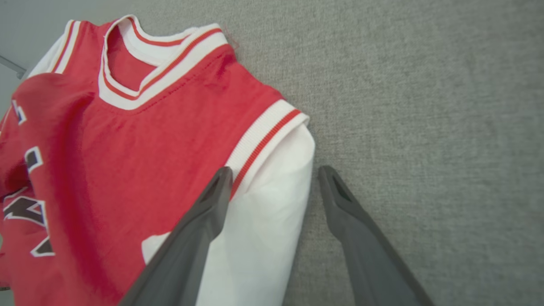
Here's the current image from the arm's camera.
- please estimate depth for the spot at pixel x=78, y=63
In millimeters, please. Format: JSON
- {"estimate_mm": 204}
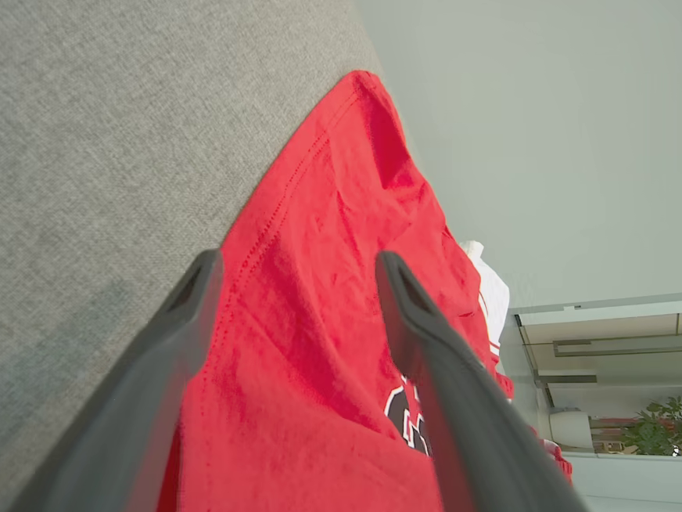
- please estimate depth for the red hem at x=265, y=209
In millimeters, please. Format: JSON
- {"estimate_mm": 155}
